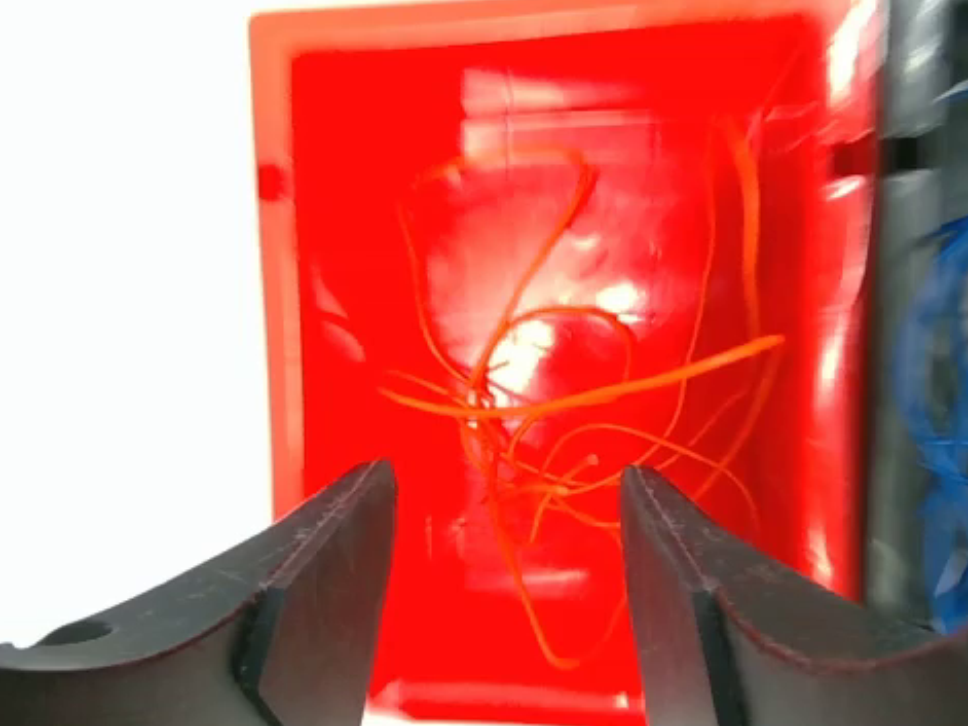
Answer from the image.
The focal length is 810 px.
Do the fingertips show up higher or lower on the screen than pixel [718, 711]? Higher.
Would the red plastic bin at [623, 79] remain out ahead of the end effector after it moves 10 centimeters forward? No.
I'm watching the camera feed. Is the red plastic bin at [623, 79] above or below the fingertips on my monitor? Above.
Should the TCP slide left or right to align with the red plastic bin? right
